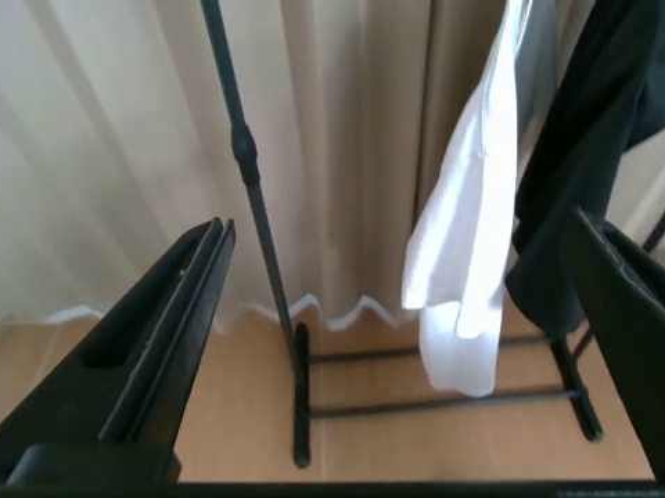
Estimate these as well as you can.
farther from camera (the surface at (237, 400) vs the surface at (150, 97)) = surface at (237, 400)
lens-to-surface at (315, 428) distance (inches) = 49.4
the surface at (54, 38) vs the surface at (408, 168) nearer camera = surface at (54, 38)
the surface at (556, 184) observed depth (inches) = 20.2
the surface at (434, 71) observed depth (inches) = 32.3
